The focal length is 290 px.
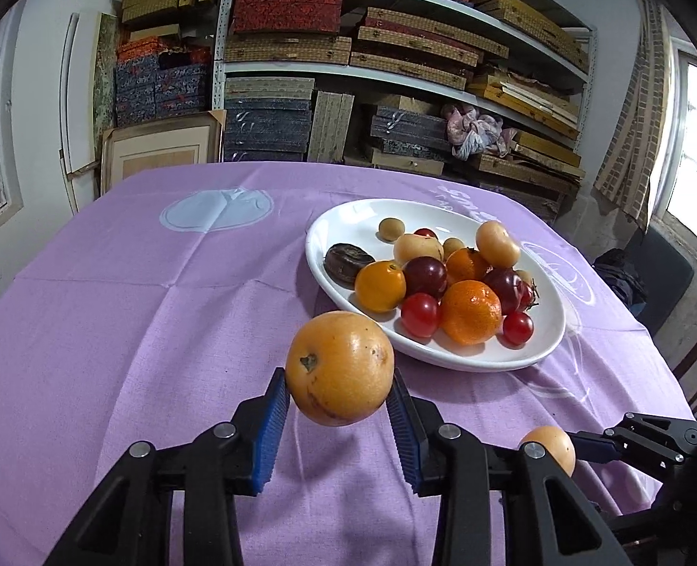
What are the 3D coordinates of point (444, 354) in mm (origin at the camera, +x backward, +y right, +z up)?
(-162, 57, -41)

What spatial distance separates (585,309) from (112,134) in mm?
1705

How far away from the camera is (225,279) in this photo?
9.69 inches

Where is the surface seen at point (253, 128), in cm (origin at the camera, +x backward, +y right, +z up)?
(-113.1, -41.5, 69.6)

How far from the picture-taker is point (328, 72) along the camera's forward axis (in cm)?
100.0

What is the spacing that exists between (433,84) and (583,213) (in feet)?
3.674

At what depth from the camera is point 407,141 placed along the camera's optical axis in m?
1.210

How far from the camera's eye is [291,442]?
142 millimetres

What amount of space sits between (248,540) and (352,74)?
136.3cm

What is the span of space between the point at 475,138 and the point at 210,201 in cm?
117.3

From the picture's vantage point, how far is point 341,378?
0.305ft

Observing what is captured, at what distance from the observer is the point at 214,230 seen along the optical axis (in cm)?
31.8

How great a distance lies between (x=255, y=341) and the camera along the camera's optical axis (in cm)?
19.4

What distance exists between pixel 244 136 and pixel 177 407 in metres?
1.298

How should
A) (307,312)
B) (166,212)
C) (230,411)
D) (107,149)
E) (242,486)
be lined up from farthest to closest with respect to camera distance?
(107,149) → (166,212) → (307,312) → (230,411) → (242,486)

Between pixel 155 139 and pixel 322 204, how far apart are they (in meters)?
1.110

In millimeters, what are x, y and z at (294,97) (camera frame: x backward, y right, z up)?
(-1080, -227, 810)

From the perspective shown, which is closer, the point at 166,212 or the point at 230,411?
the point at 230,411

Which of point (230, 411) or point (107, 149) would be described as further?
point (107, 149)

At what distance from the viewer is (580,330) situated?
0.264 m

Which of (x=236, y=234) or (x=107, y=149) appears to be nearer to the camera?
(x=236, y=234)

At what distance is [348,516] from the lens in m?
0.111

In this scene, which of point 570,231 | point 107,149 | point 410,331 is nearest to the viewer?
point 410,331
